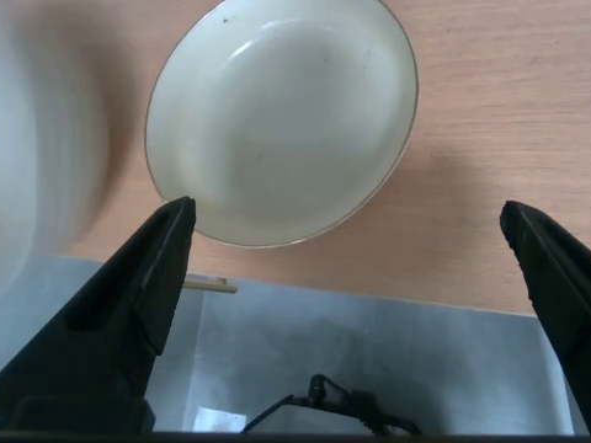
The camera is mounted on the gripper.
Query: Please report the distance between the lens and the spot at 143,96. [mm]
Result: approximately 275 mm
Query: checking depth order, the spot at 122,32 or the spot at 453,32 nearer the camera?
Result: the spot at 453,32
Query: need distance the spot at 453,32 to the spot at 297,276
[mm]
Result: approximately 154 mm
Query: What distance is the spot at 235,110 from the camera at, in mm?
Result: approximately 239 mm
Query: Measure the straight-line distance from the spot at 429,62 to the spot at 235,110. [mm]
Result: approximately 112 mm
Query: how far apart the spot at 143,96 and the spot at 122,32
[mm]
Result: approximately 67 mm
